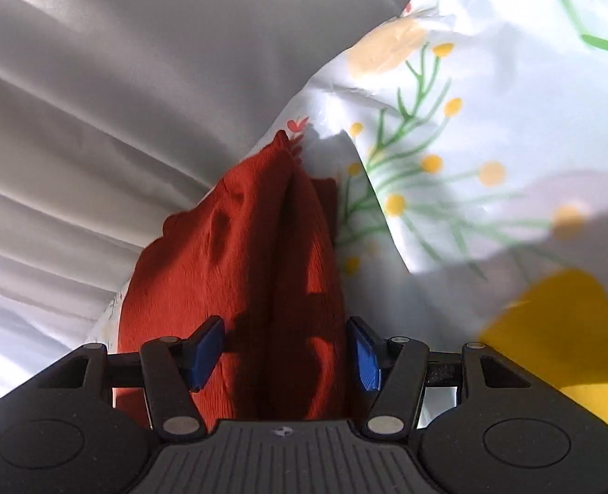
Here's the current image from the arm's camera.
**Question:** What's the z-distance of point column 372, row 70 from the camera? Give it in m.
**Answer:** 0.208 meters

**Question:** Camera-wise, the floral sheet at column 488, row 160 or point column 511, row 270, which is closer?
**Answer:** Point column 511, row 270

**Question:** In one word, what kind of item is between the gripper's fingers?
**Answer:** Cloth

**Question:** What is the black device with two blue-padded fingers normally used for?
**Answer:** It is normally used for grasping and holding objects.

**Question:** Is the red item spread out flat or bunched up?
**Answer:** The red item is bunched up.

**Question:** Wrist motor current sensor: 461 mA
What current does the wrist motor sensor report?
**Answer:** 461 mA

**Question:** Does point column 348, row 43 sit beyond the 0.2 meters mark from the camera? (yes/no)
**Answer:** Yes

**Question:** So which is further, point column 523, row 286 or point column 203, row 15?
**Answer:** Point column 203, row 15

